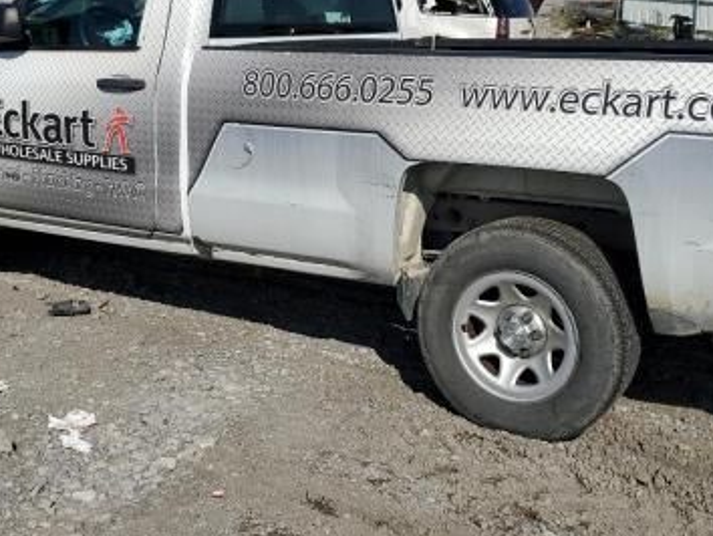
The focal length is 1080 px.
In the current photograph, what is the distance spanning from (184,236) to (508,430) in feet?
5.74

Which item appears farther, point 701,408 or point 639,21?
point 639,21

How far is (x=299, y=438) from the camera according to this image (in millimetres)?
4416

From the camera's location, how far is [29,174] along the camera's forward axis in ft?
17.9

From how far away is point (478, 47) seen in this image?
4.78m

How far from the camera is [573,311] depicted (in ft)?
13.5

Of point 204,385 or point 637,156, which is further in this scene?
point 204,385

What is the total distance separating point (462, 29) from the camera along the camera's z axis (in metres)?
17.5

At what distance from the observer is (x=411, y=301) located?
14.8 ft

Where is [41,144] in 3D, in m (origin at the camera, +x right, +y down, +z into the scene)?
(-1.57, -0.62, 5.37)

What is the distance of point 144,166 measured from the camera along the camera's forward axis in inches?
198

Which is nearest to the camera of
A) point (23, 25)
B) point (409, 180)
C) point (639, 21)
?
point (409, 180)

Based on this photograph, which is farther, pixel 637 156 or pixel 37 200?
pixel 37 200

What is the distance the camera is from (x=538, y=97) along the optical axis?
399 cm

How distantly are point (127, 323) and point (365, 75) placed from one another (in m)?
2.14

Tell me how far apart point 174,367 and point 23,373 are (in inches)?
26.8

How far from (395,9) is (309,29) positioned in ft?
2.86

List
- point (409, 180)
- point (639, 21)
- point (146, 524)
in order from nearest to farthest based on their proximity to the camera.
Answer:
point (146, 524)
point (409, 180)
point (639, 21)

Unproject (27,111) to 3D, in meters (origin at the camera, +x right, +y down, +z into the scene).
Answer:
(-1.64, -0.78, 5.37)

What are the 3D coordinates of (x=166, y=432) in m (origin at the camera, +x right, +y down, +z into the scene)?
(-0.77, 0.66, 4.45)

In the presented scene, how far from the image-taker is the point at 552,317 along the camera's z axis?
13.9 ft

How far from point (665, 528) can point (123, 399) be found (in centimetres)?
232

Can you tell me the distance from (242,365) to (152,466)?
107cm
